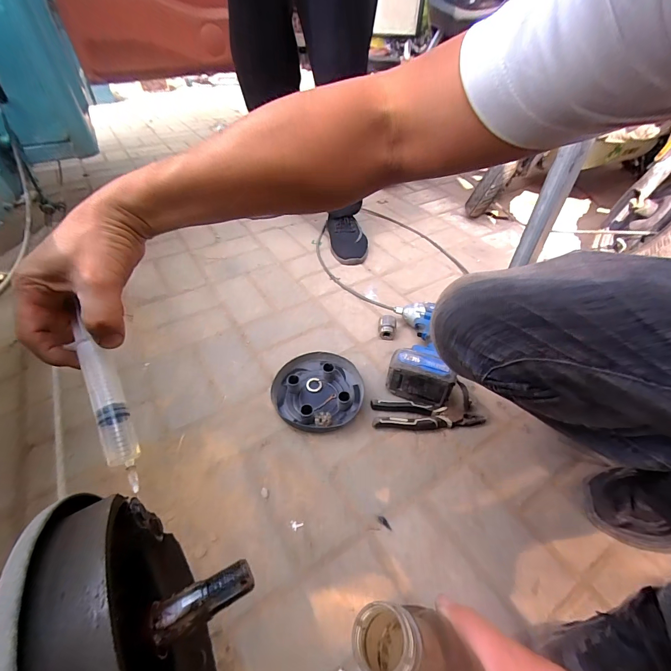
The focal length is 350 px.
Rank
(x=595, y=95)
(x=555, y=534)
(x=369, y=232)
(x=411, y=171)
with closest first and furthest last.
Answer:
(x=595, y=95) < (x=411, y=171) < (x=555, y=534) < (x=369, y=232)

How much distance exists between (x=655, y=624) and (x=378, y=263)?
0.825 metres

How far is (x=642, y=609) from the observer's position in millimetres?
338

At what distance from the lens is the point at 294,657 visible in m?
0.397

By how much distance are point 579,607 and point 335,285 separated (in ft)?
2.393

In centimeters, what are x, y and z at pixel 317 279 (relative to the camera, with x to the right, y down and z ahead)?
(-4.8, -15.0, 92.3)

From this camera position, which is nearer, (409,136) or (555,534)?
(409,136)

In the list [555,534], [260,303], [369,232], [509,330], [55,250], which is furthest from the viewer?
[369,232]

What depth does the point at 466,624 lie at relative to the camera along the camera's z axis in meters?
0.252

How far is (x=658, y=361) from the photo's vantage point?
12.52 inches

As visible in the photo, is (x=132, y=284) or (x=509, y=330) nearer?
(x=509, y=330)

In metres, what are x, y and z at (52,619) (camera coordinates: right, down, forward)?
(-0.114, 0.115, 0.140)

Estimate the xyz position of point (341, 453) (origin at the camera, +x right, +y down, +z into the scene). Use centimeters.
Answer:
(1.0, 19.4, 57.0)

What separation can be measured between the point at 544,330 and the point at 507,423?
1.037ft

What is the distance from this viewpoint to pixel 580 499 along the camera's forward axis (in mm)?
509

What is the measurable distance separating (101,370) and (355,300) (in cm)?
64.9

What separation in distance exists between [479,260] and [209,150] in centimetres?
88.6

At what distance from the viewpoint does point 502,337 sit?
38.0 cm

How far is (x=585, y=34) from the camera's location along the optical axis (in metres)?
0.177

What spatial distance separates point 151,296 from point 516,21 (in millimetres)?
882

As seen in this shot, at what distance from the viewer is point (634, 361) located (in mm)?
328

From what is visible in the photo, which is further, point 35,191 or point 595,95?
point 35,191

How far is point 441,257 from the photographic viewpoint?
3.295 feet
